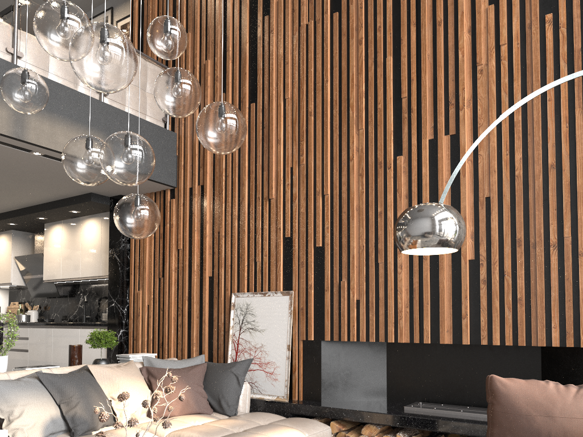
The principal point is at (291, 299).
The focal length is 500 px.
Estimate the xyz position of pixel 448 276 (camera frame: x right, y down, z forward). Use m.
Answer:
(1.20, -0.18, 3.81)

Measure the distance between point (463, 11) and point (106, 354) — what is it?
496 cm

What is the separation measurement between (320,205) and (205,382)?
1879mm

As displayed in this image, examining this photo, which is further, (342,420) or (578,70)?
(342,420)

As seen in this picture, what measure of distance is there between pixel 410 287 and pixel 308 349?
110 centimetres

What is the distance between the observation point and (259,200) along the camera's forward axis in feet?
15.9

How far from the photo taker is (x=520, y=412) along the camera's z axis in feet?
8.21

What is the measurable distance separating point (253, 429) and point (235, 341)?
4.56 ft

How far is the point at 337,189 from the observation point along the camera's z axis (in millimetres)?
4368

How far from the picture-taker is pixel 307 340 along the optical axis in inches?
178

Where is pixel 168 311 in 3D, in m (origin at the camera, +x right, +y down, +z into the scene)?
(-1.36, 0.13, 5.49)

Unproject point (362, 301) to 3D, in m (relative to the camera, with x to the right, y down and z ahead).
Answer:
(0.60, 0.02, 4.19)

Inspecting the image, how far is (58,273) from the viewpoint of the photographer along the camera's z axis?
679cm

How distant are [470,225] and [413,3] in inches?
74.7

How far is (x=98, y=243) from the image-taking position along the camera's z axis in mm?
6335

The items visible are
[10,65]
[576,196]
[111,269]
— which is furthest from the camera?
[111,269]

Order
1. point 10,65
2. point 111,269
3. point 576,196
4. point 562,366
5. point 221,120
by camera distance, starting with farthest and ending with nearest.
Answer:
point 111,269
point 10,65
point 562,366
point 576,196
point 221,120

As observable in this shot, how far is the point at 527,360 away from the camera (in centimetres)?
390

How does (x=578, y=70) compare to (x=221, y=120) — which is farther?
(x=578, y=70)

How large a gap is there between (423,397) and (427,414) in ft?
1.70

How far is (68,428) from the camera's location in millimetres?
3476

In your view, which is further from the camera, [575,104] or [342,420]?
[342,420]

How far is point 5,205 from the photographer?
20.8 ft
